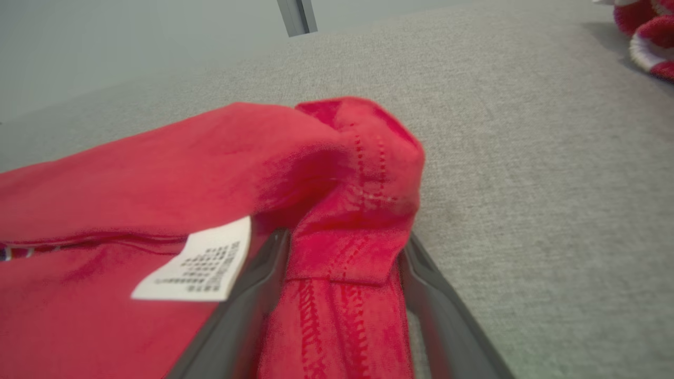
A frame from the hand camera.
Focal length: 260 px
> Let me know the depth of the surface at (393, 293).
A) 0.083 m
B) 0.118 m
A) 0.083 m
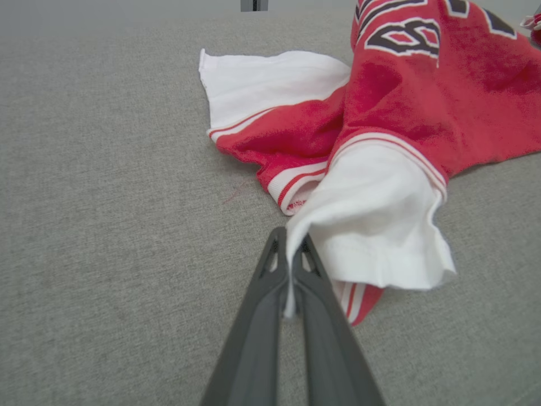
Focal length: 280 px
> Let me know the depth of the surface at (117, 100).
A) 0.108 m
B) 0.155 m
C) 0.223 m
C) 0.223 m
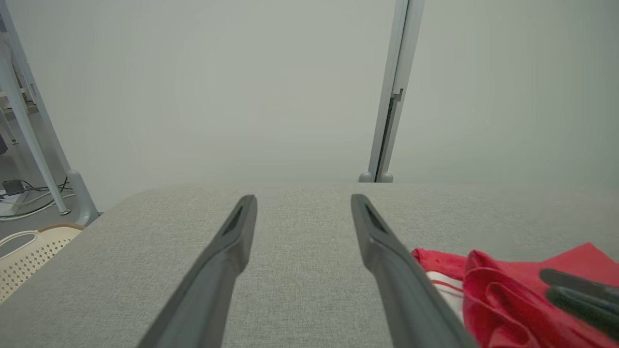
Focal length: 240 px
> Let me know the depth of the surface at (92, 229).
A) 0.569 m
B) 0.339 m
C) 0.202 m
B) 0.339 m
